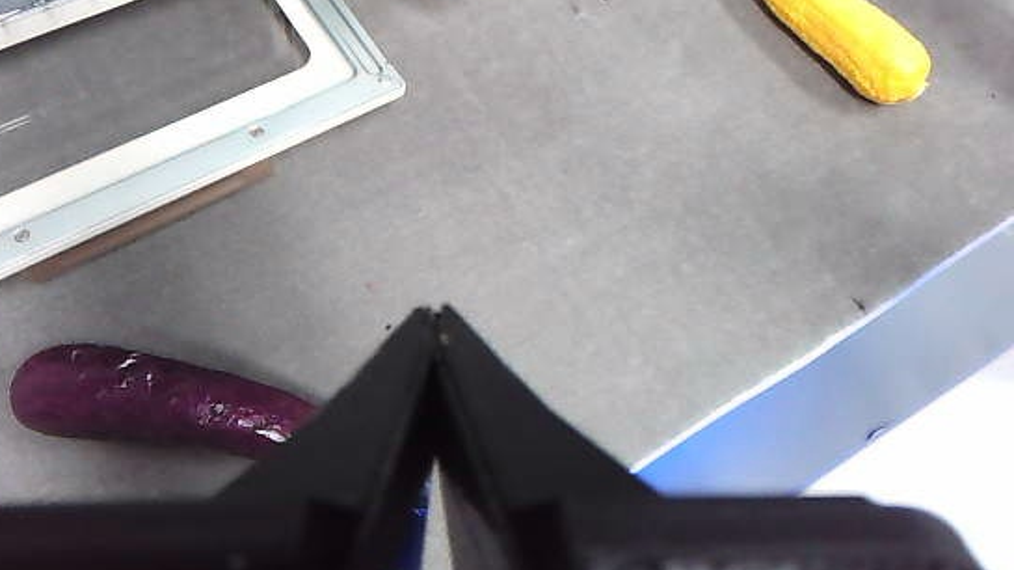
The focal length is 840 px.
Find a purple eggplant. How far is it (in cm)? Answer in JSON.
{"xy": [73, 390], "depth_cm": 38.8}
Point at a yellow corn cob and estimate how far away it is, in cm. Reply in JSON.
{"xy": [884, 60], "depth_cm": 52.6}
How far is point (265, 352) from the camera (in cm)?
43.8
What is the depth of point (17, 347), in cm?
42.7
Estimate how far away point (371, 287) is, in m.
0.462
